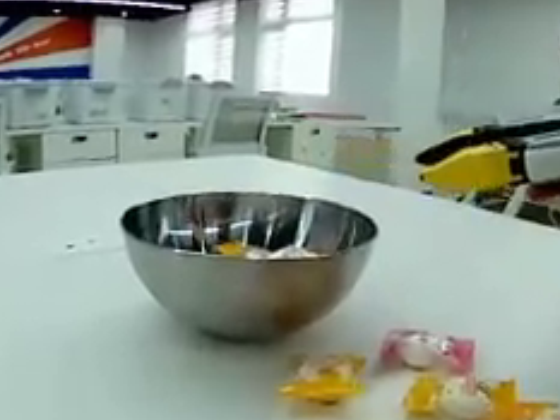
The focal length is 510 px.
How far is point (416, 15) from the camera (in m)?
4.198
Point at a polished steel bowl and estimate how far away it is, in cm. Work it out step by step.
Position in the image: (239, 298)
Opposite edges: (133, 266), (364, 266)
Size in the image = 364 − 133 = 231 px
True size ≈ 15.8 cm
Distance = focal length × true size / size in the image = 510 × 15.8 / 231 = 34.9 cm
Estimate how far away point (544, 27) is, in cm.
432.1
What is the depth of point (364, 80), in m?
4.440
